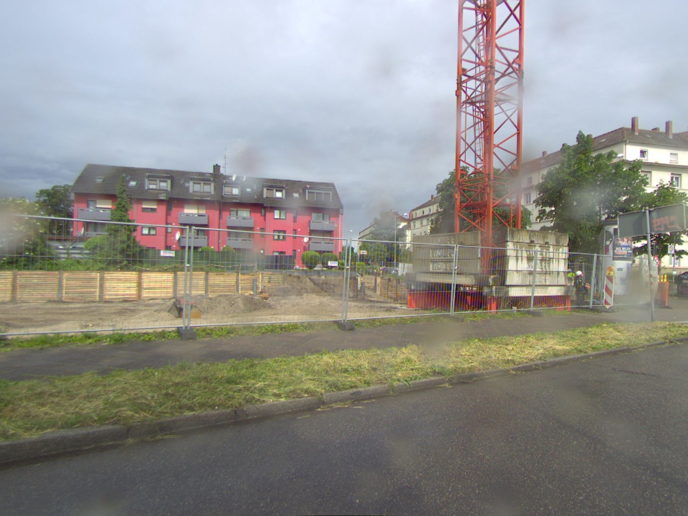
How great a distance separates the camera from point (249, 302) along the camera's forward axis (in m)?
31.7

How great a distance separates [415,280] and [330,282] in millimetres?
30929

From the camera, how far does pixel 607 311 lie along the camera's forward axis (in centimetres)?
1392

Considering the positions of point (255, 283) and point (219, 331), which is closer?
point (219, 331)

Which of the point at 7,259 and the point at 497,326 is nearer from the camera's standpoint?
the point at 497,326

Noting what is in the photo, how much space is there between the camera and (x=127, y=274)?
38271mm

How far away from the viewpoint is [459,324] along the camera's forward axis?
32.7 ft

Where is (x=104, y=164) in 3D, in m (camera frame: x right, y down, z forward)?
(-31.90, -11.93, 56.75)

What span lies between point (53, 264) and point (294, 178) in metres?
35.0

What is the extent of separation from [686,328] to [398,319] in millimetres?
7130

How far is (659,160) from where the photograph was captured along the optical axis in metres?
49.4

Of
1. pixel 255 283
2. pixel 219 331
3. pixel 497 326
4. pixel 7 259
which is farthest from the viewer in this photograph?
pixel 255 283

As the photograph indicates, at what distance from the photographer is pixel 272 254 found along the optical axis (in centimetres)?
4770

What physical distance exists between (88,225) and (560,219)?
52.2 meters

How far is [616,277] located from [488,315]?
14855 mm

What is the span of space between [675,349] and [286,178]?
196 ft

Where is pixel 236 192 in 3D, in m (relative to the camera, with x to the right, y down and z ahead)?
(-14.63, -8.56, 57.64)

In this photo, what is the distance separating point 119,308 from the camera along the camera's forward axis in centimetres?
2912

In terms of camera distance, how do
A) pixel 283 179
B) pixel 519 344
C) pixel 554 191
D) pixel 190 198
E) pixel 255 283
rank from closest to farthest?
1. pixel 519 344
2. pixel 554 191
3. pixel 255 283
4. pixel 190 198
5. pixel 283 179

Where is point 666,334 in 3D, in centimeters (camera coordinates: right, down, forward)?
(726, 166, 946)

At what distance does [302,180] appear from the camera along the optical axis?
64.5 metres

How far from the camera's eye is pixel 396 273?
51.0m
